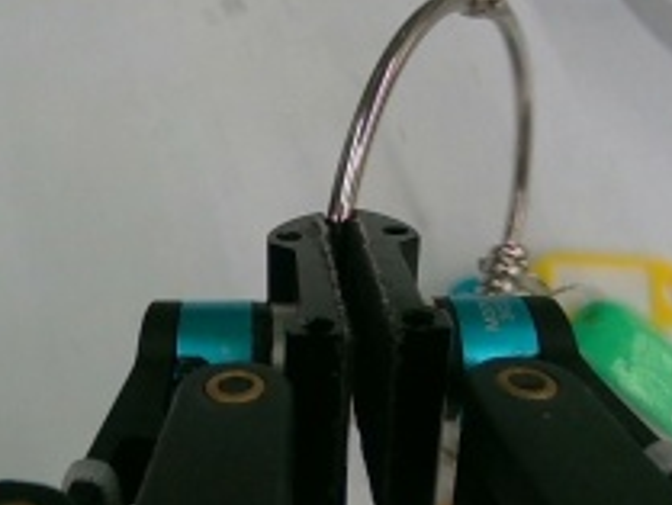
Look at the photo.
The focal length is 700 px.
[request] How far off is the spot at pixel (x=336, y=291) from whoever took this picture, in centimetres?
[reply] about 9.4 centimetres
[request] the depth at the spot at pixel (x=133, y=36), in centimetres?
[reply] about 24.9 centimetres
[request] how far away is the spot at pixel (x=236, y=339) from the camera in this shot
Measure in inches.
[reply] about 3.4 inches
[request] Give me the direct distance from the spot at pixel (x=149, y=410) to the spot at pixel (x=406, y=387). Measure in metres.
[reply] about 0.030 metres
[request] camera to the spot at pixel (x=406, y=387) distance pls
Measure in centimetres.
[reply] about 8.3 centimetres
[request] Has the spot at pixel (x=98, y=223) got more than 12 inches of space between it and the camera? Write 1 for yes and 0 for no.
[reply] 0
